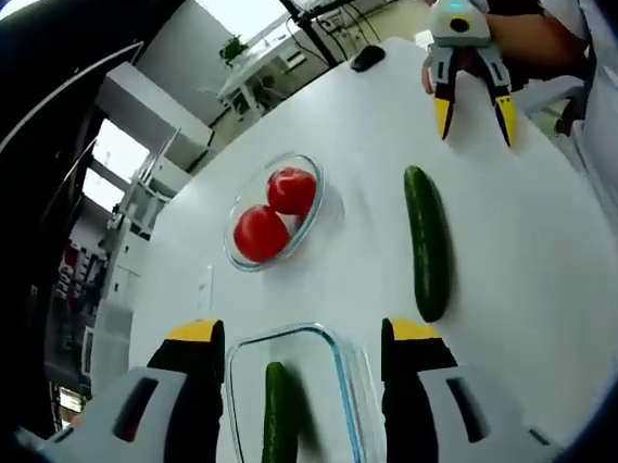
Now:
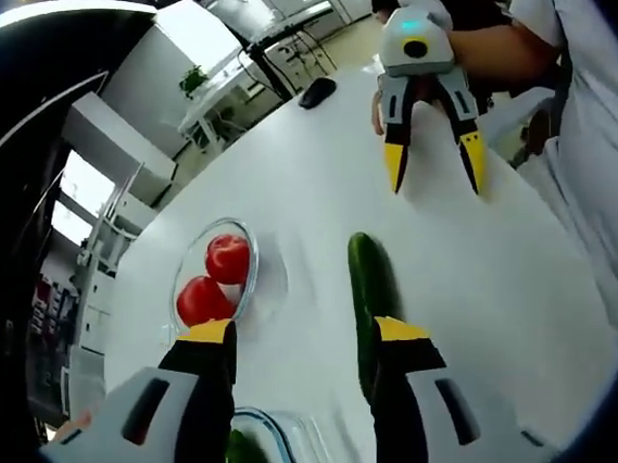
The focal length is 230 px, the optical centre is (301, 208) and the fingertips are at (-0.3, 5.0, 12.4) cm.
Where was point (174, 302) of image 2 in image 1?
[229, 232]
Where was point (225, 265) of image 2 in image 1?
[287, 194]
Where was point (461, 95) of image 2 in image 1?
[496, 66]
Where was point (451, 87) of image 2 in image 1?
[488, 59]
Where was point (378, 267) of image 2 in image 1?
[431, 196]
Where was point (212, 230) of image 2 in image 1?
[272, 166]
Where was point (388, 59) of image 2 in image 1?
[437, 31]
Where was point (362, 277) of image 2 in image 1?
[418, 200]
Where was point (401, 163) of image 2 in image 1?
[447, 116]
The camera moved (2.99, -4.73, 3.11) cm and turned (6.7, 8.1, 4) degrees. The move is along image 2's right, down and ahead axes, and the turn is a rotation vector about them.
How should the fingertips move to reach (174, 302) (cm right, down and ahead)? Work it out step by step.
Match in image 1: (229, 232)
Lens distortion: too large to triangulate
Depth by eye ≈ 25.4 cm
Right of the camera ≈ -17.0 cm
Down from the camera ≈ 12.5 cm
From the fingertips = (right, down, depth) - fingertips = (-17.0, 12.5, 25.4) - (-0.3, 5.0, 12.4) = (-16.7, 7.5, 13.0) cm
Between the fingers? no
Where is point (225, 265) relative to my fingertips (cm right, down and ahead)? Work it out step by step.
Match in image 1: (287, 194)
Lens distortion: too large to triangulate
Depth by eye ≈ 24.3 cm
Right of the camera ≈ -8.6 cm
Down from the camera ≈ 6.4 cm
From the fingertips = (right, down, depth) - fingertips = (-8.6, 6.4, 24.3) - (-0.3, 5.0, 12.4) = (-8.3, 1.4, 11.9) cm
Between the fingers? no
